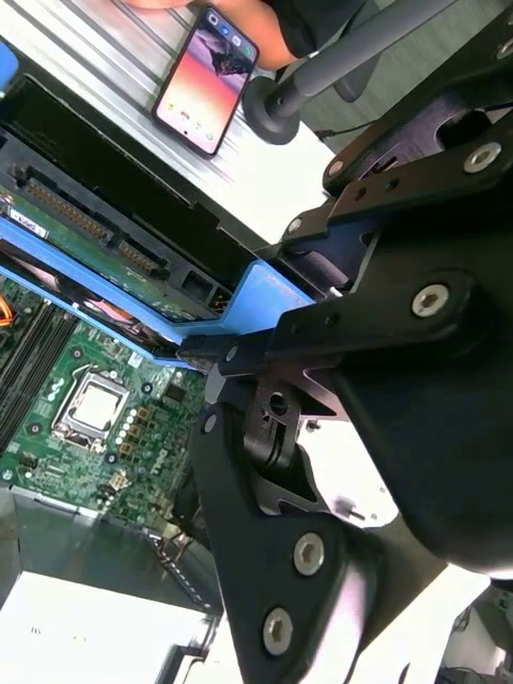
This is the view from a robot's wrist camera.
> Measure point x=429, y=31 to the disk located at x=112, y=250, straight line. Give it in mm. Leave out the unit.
2537
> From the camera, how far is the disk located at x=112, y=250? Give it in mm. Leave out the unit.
123
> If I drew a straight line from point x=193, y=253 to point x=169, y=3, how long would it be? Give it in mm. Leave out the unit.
461
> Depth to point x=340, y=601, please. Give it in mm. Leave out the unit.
61
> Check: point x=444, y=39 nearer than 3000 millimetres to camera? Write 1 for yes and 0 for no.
1
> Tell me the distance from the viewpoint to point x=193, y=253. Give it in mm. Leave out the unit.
132
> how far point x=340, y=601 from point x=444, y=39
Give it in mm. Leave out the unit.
2683
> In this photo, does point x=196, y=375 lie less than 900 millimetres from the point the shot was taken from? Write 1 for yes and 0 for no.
1
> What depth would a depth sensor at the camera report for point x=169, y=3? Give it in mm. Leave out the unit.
444
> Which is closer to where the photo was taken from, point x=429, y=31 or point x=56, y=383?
point x=56, y=383
